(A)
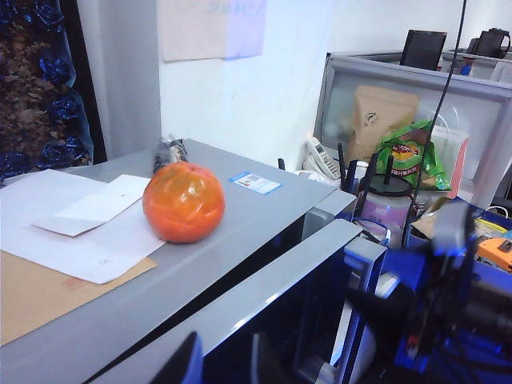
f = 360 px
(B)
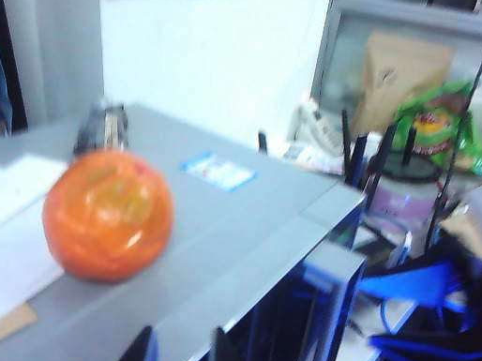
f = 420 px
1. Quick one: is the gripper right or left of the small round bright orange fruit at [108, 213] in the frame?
right
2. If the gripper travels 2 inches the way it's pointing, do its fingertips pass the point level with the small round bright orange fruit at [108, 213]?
no
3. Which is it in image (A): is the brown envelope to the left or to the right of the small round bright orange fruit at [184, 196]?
left
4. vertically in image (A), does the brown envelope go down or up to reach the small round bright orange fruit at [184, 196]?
up
